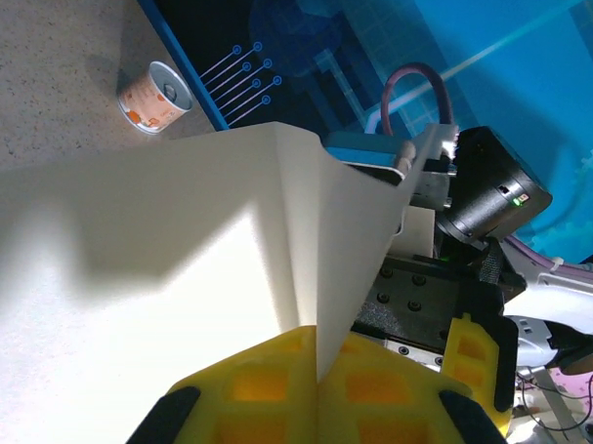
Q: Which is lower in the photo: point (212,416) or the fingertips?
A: Point (212,416).
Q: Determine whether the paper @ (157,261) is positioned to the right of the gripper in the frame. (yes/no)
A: No.
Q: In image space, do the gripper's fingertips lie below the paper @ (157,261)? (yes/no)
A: Yes.
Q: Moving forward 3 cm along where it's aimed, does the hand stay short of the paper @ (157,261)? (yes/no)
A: Yes.
